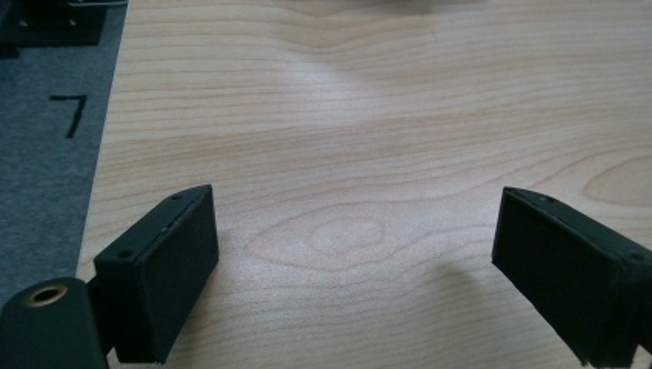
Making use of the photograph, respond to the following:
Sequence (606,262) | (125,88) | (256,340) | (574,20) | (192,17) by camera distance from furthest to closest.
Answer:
(574,20) > (192,17) > (125,88) > (256,340) > (606,262)

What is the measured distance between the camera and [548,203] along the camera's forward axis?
0.080m

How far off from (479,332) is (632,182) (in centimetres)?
9.6

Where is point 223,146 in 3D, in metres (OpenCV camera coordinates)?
(-0.038, -0.014, 0.122)

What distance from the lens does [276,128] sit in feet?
0.424

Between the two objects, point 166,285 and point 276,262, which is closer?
point 166,285

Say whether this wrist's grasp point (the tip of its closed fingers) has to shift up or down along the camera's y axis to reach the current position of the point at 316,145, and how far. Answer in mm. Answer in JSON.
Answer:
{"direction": "up", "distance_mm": 22}

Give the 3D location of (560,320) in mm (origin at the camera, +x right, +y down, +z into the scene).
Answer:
(51, 29, 71)

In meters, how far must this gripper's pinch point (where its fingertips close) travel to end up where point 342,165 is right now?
0.018

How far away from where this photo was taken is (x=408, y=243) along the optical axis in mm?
109

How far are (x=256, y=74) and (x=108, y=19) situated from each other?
1.388 m

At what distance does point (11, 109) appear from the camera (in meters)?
0.933

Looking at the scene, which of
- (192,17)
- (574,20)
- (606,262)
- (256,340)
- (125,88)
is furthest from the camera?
(574,20)

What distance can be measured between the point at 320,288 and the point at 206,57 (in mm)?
112

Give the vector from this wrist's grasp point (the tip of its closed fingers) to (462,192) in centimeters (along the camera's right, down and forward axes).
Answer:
(4.0, -0.4, 0.8)

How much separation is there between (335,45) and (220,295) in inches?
4.83

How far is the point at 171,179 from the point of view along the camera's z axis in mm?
113

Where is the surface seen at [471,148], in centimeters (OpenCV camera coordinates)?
(5.8, -1.5, 13.3)

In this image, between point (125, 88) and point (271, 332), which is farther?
point (125, 88)

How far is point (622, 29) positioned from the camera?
0.193 meters

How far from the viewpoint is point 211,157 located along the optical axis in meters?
0.119

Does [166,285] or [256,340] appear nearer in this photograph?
[166,285]

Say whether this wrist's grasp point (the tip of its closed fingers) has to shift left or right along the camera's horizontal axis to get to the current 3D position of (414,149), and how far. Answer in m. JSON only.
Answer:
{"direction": "right", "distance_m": 0.025}

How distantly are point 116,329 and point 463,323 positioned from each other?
0.088 meters

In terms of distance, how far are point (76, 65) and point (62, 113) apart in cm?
20.7

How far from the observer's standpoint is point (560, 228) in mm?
71

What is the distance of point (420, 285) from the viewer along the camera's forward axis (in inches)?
4.01
